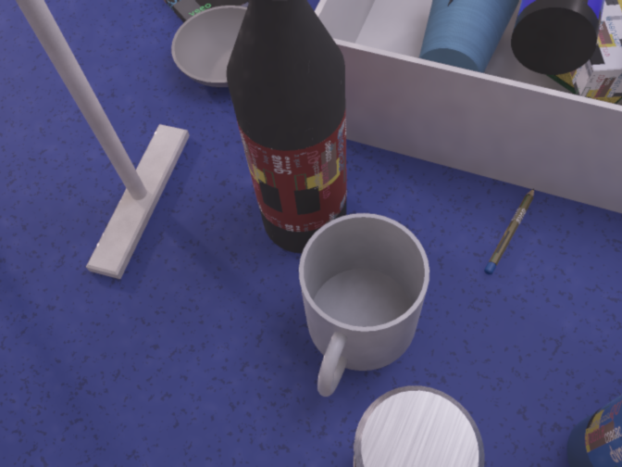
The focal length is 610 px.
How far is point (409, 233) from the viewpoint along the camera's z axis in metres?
0.433

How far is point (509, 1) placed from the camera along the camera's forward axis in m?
0.576

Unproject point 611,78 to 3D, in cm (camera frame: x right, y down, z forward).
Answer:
(25.9, -13.4, 52.4)

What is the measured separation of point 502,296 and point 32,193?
0.438 m

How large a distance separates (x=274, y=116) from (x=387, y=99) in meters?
0.178

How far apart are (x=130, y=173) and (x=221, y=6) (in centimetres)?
25.8

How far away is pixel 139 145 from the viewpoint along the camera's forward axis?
60.0cm

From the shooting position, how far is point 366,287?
1.671ft

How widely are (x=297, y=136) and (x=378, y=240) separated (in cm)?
12.0

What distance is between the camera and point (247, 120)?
389mm

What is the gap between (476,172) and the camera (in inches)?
22.06

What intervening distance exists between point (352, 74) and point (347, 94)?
1.06 inches

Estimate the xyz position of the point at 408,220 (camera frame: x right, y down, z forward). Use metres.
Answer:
(0.087, -0.011, 0.542)

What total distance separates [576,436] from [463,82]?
27.3 cm

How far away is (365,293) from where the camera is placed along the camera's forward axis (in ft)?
1.663

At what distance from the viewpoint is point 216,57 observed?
2.117ft

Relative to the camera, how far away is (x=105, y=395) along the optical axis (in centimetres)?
48.2

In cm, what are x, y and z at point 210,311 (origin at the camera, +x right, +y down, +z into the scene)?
(-8.4, 6.6, 51.1)
